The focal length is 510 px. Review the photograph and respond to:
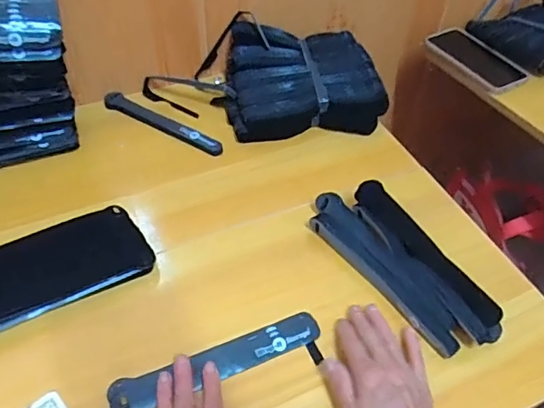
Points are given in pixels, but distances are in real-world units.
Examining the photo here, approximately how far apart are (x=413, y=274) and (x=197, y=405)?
0.249 meters

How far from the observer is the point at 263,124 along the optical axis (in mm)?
690

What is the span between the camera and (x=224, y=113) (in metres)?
0.726

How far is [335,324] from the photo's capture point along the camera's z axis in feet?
1.665

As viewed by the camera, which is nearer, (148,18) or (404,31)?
(148,18)

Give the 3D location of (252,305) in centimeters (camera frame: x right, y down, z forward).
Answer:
(-2.0, 10.3, 51.9)

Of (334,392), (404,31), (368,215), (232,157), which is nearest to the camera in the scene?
(334,392)

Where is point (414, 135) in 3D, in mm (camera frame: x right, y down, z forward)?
(282, -135, 1012)

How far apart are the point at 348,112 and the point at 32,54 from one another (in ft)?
1.305

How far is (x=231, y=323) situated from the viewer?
50.3 cm

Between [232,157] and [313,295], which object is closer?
[313,295]

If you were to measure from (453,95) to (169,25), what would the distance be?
0.522 meters

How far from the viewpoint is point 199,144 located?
670 mm

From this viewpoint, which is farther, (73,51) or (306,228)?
(73,51)

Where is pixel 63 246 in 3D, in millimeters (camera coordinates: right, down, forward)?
(-218, 44, 536)

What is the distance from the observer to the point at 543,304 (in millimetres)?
541

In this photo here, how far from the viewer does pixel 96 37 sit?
27.35 inches

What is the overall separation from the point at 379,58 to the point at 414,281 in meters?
0.593

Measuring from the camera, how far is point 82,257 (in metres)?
0.536

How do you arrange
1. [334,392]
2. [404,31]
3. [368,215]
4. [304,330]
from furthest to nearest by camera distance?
[404,31] → [368,215] → [304,330] → [334,392]

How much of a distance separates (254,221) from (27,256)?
0.796ft

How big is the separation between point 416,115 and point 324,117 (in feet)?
1.153

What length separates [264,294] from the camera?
534 millimetres
